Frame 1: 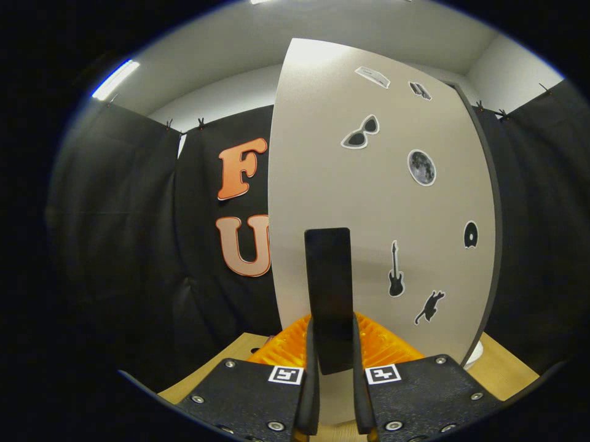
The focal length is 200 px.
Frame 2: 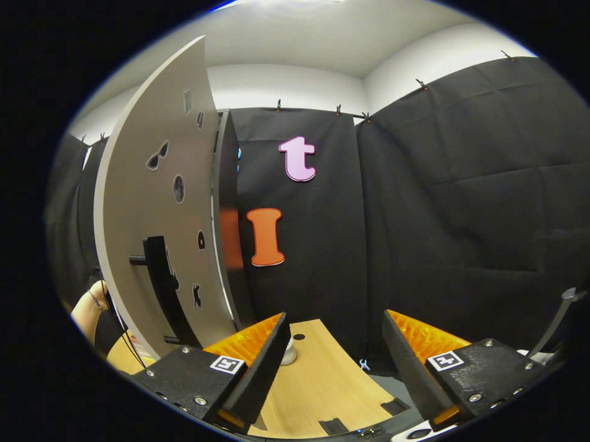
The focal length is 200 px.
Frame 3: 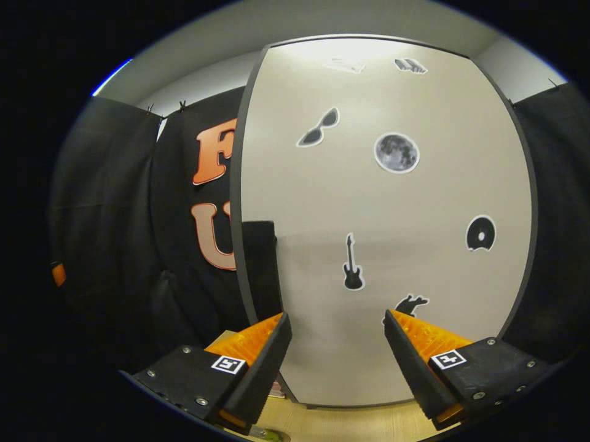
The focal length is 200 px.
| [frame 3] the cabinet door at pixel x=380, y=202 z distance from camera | 6 in. |
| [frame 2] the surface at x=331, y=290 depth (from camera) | 42 in. |
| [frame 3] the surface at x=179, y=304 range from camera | 23 in. |
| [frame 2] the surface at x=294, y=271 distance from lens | 41 in. |
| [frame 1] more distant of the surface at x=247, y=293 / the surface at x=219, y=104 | The surface at x=219, y=104. |
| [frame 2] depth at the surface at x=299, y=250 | 42 in. |
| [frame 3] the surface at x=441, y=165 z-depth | 6 in. |
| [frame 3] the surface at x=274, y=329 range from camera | 5 in. |
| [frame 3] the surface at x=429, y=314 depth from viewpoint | 6 in. |
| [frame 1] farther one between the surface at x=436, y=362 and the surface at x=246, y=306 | The surface at x=246, y=306. |
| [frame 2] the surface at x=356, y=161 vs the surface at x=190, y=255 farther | The surface at x=356, y=161. |
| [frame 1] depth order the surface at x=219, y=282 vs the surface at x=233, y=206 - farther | The surface at x=233, y=206. |
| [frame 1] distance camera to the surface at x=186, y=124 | 52 in. |
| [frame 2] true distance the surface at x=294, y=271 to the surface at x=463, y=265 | 33 in. |
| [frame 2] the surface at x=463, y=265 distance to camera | 21 in. |
